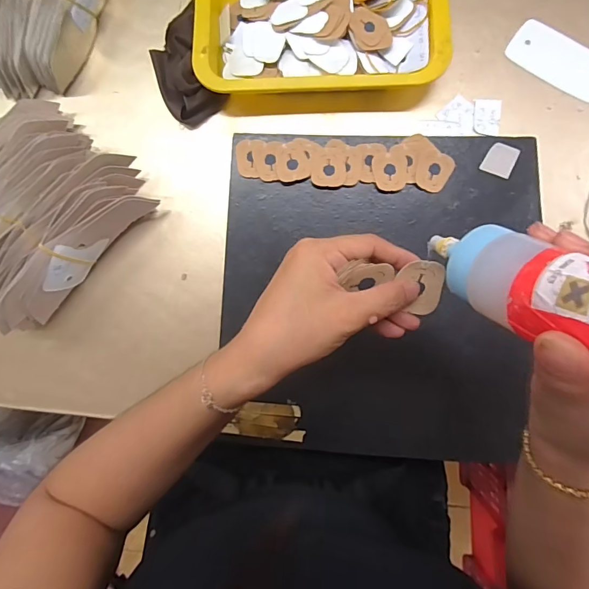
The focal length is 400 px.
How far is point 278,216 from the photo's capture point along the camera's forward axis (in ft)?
1.301

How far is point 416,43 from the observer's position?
0.383 m

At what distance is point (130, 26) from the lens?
0.412 meters

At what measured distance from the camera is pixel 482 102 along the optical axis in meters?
0.403

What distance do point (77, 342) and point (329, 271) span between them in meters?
0.319

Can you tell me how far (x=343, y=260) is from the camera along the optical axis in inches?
9.70

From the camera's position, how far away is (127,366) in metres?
0.424

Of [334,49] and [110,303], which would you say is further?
[110,303]

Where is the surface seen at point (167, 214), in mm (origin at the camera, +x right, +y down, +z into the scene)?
(-139, -89, 418)

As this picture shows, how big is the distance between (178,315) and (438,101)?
35.6 centimetres

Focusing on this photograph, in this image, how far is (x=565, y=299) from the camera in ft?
0.539

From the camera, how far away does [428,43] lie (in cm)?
37.9

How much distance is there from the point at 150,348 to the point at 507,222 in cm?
37.7

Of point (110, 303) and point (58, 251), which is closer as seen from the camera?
point (58, 251)

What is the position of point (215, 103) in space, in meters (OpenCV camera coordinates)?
(-0.088, -0.212, 0.411)

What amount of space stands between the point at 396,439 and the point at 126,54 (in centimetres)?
49.5

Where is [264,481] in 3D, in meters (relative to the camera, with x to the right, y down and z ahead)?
(-0.030, 0.167, 0.394)

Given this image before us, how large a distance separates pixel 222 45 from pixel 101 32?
14.7 cm

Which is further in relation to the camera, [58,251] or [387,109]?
[387,109]

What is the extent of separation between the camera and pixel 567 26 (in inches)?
15.81

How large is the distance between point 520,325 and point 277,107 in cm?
33.6
